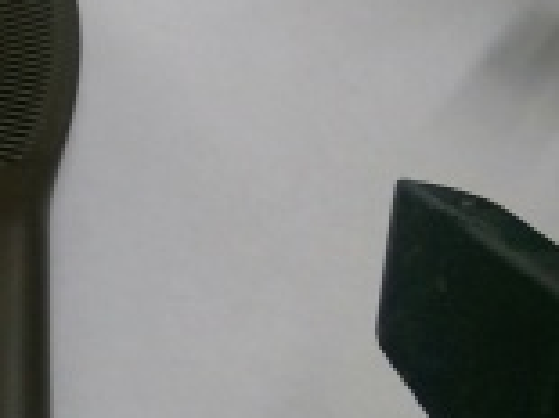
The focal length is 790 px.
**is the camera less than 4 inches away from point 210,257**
Nope

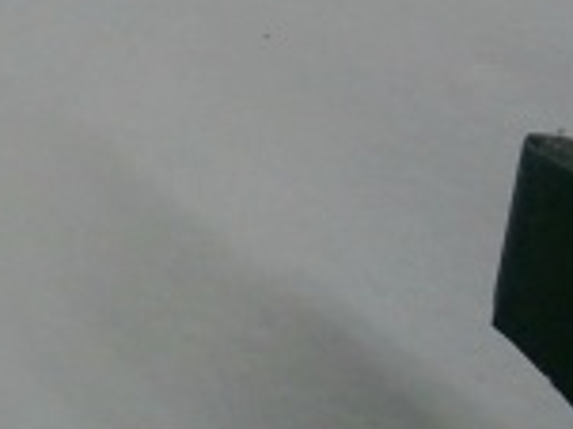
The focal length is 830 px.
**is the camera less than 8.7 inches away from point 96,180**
Yep

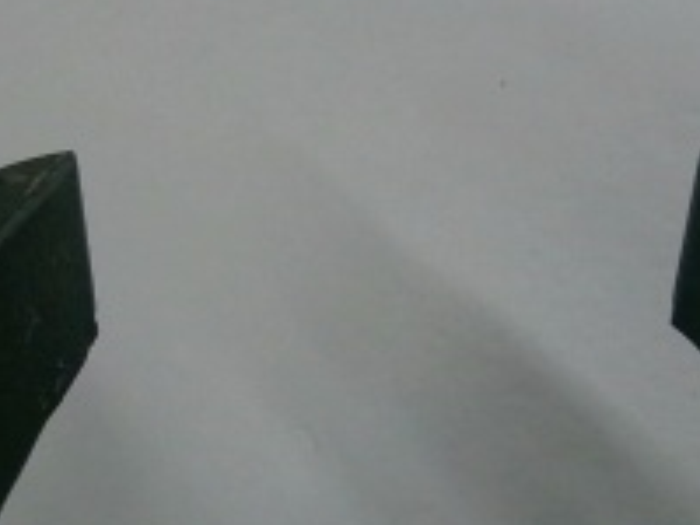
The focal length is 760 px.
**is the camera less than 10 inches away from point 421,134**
Yep

